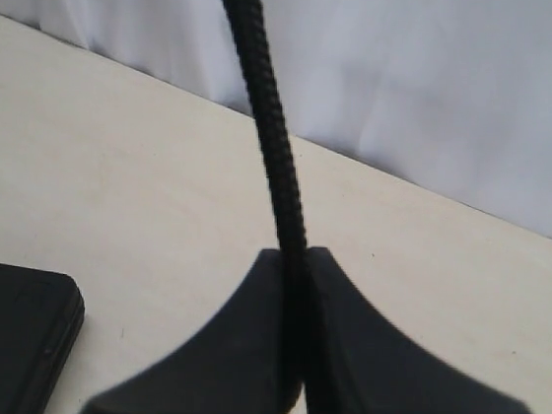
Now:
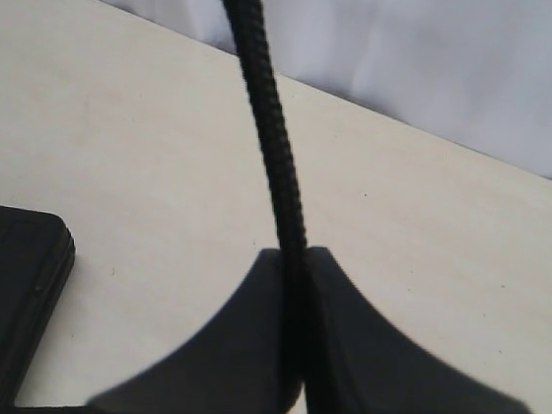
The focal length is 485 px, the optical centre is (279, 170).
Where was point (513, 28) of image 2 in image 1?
[514, 95]
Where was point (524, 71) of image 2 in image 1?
[527, 135]
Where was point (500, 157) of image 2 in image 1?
[506, 217]
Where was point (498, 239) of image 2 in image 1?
[507, 302]
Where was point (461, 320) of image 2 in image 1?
hidden
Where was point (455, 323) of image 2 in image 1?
hidden
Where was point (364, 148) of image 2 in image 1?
[371, 207]
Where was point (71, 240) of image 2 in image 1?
[81, 299]
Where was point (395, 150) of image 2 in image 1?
[402, 209]
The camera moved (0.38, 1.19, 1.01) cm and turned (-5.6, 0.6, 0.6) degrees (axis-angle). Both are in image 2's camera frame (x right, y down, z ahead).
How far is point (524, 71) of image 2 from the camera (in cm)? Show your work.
In image 1: (527, 135)
Lens distortion: small
Corrected for the turn = (527, 135) rotated by (5.6, -0.6, -0.6) degrees = (523, 85)
Parallax in y = 85 − 71 = 14 px
Pixels from centre = 85 − 170 = -85 px
Depth = (focal length × move down − pixels from centre × move ahead) / parallax = (485 × 1.19 − (-85) × 1.01) / 14 = (577.15 − (-85.85)) / 14 = 663 / 14 = 47.4 cm
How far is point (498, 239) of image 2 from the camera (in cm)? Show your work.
In image 1: (507, 302)
Lens distortion: small
Corrected for the turn = (507, 302) rotated by (5.6, -0.6, -0.6) degrees = (497, 249)
Parallax in y = 249 − 239 = 10 px
Pixels from centre = 249 − 170 = 79 px
Depth = (focal length × move down − pixels from centre × move ahead) / parallax = (485 × 1.19 − 79 × 1.01) / 10 = (577.15 − 79.79) / 10 = 497.36 / 10 = 49.7 cm
